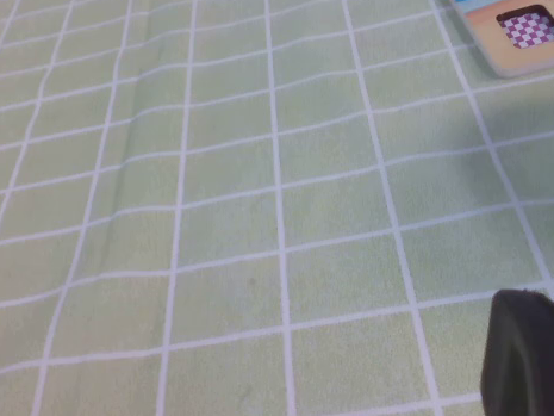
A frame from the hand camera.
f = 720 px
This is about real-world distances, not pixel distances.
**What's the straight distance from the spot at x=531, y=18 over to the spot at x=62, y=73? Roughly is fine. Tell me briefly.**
Looks like 27 cm.

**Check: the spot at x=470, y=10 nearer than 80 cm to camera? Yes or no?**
Yes.

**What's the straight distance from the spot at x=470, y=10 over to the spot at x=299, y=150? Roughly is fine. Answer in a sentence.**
The distance is about 13 cm.

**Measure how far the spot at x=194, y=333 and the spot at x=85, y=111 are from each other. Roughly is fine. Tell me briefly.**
Straight line: 18 cm.

